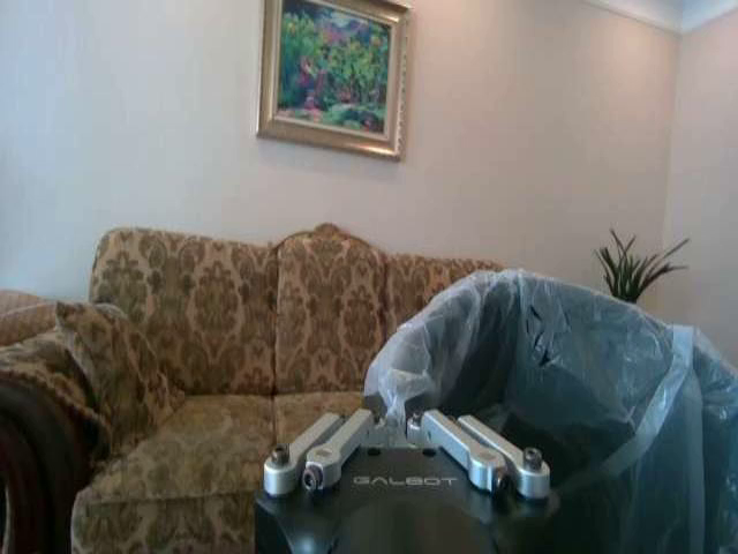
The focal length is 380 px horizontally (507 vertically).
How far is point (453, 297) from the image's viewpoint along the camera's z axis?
236mm

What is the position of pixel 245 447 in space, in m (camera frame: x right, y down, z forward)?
(-0.404, 0.402, 1.195)

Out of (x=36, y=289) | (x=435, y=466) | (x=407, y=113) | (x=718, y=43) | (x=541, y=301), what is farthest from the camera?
(x=718, y=43)

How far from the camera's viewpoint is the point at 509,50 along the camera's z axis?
7.773 feet

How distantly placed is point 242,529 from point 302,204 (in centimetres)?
129.0

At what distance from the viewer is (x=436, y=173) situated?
7.438 ft

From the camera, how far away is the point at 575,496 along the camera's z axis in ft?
0.795

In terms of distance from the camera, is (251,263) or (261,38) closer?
(251,263)

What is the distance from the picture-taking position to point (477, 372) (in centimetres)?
24.5

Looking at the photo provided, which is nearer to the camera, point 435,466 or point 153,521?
point 435,466

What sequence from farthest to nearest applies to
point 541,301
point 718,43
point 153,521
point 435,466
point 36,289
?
point 718,43
point 36,289
point 153,521
point 541,301
point 435,466

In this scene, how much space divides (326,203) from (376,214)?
29.1 cm

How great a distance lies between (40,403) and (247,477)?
21.65 inches

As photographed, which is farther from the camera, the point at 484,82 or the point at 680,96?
the point at 680,96

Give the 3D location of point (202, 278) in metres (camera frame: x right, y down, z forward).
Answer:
(-0.734, -0.003, 1.625)

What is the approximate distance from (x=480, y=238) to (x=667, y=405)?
2.235 m

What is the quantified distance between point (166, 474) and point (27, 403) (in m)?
0.366

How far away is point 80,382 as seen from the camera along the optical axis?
3.561ft

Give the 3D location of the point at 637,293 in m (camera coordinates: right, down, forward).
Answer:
(1.702, 0.068, 2.361)

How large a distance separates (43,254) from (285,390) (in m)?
1.210

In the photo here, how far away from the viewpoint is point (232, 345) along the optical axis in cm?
163.2

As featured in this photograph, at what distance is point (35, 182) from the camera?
1691mm

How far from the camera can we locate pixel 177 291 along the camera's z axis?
5.201 ft
